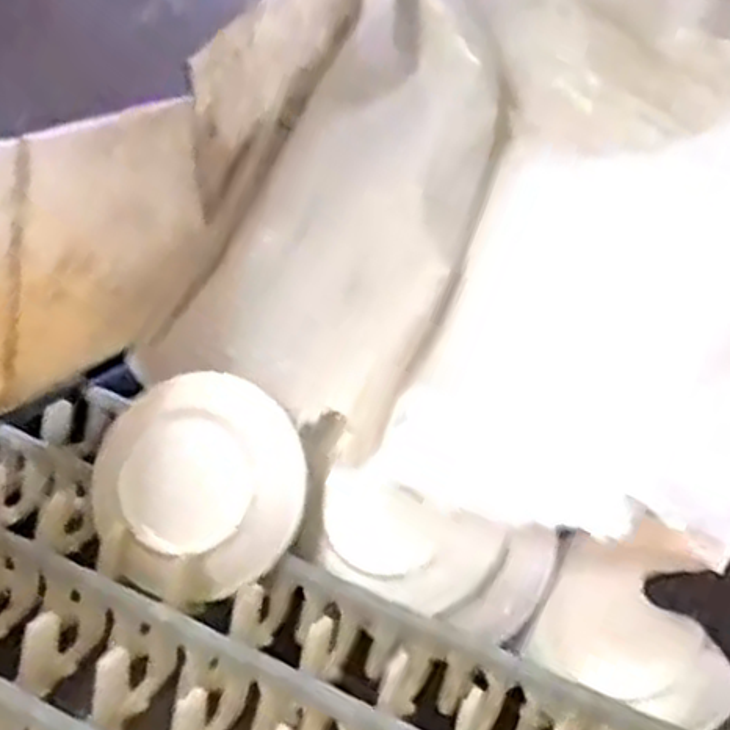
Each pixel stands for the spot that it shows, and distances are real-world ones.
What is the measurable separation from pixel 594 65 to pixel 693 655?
60.8 centimetres

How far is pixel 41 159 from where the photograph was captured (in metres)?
0.714

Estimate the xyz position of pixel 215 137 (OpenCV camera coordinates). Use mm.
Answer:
(-127, -194, 918)

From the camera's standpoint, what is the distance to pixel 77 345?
81.4 centimetres

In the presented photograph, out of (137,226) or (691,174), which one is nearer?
(691,174)

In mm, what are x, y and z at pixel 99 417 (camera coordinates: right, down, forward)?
(-217, 43, 885)

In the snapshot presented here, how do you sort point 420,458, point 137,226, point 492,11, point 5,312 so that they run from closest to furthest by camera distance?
point 420,458 → point 5,312 → point 137,226 → point 492,11

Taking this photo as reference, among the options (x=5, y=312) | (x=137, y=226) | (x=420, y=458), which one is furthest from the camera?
(x=137, y=226)

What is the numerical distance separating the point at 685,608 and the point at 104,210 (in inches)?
19.44

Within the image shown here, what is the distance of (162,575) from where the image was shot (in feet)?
2.358

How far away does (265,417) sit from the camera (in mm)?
727

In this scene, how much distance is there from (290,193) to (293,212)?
0.079ft

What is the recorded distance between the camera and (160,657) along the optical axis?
0.673 metres

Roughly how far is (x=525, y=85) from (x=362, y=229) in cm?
23.1

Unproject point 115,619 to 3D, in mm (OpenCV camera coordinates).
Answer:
(-154, 157, 666)

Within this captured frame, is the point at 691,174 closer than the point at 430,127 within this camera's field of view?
Yes

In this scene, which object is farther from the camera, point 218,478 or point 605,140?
point 605,140

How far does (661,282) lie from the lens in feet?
2.193

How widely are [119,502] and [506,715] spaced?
29.1 cm

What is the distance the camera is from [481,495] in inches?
25.37

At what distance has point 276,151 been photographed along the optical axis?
1003mm

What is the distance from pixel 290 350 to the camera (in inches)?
32.77

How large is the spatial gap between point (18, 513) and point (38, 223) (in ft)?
0.691
